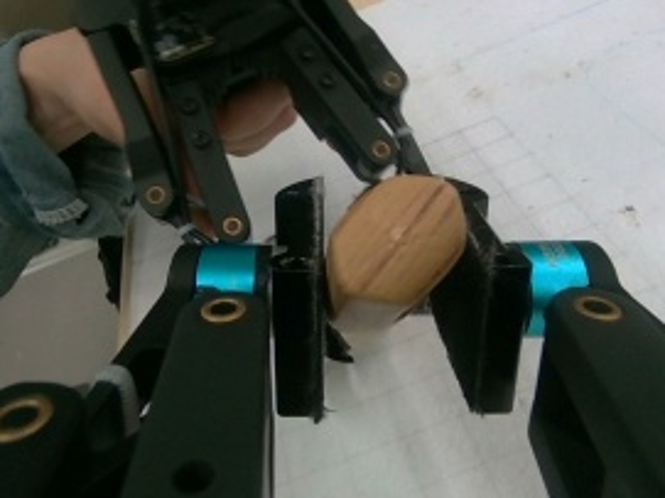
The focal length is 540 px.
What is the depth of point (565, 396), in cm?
6.7
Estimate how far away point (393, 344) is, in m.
0.24
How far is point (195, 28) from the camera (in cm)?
15.6
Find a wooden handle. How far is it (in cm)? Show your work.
Position in the image: (398, 234)
Edge pixels: (349, 210), (428, 290)
Size in the image = sqrt((428 - 349)**2 + (290 - 210)**2) = 112 px
Actual size ~ 1.8 cm
Distance from the camera = focal length * actual size / size in the image = 540 * 1.8 / 112 = 8.7 cm
